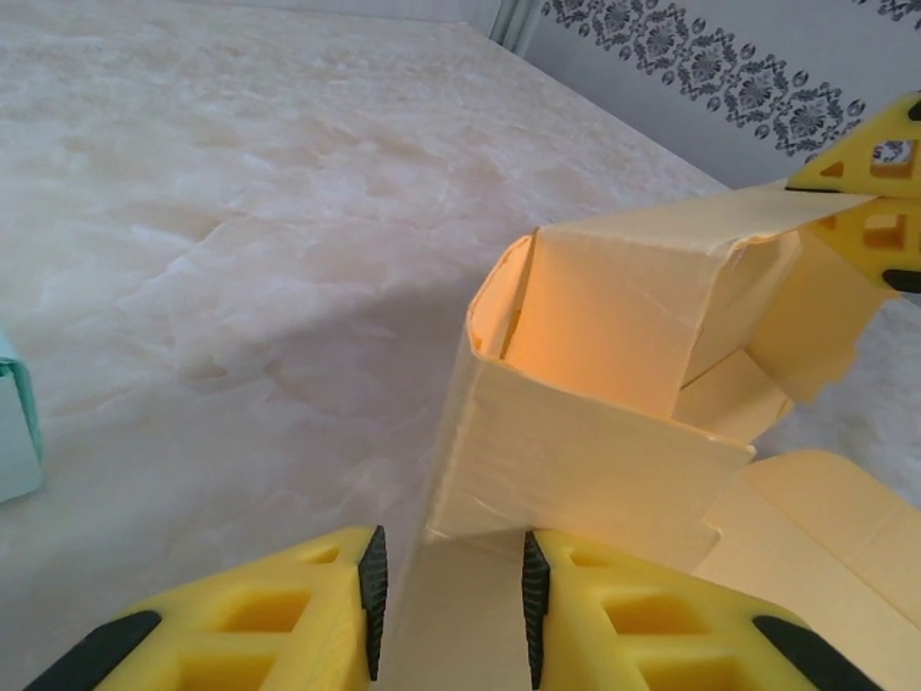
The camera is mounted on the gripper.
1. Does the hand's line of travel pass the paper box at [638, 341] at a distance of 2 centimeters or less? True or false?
False.
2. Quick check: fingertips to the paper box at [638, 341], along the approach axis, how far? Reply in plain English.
Estimated 1.9 centimeters.
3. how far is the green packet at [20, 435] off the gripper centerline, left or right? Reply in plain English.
Just about 10.2 centimeters left.
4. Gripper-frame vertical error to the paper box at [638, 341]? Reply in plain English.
Go 3.1 centimeters up.
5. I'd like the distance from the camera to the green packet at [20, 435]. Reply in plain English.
It's roughly 13.1 centimeters from the lens.
